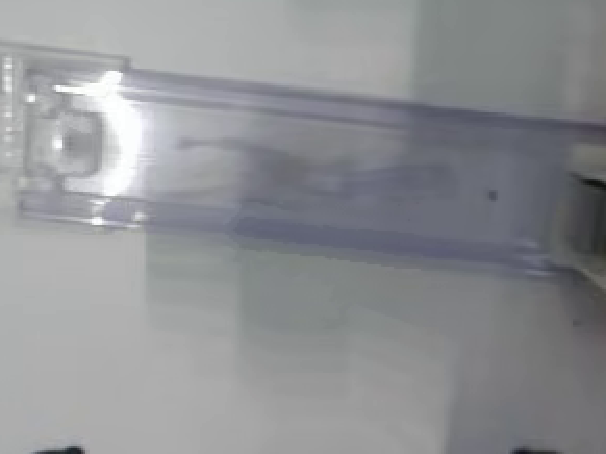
Is point [494, 346] less than 10 centimeters from the camera? -> no
Point [105, 92] is how far from the camera? -> approx. 22.3 centimeters
How far apart, point to point, are point [494, 346] and point [105, 92]? -> approx. 10.5 centimeters
Give the depth of point [300, 76] relative to the camera. -> approx. 22.2 centimeters
Give the depth of point [265, 219] relative to the camera. -> approx. 22.9 centimeters
